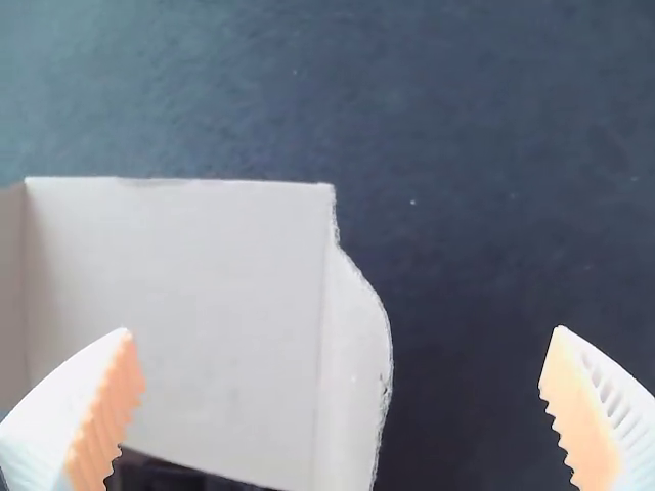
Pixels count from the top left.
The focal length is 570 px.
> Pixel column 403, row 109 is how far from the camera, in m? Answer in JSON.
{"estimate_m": 0.354}
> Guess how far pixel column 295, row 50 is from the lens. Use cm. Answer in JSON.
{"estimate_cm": 38.6}
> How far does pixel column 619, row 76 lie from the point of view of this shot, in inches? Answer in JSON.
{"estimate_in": 12.8}
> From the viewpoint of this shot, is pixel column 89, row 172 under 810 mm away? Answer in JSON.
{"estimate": true}
